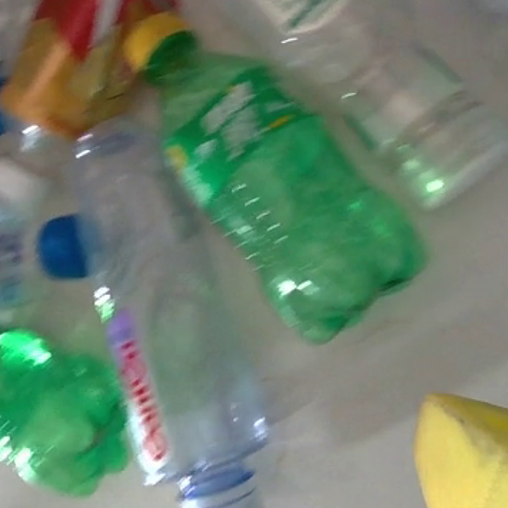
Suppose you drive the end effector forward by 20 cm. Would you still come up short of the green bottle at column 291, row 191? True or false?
false
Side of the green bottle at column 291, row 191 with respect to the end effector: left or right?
right
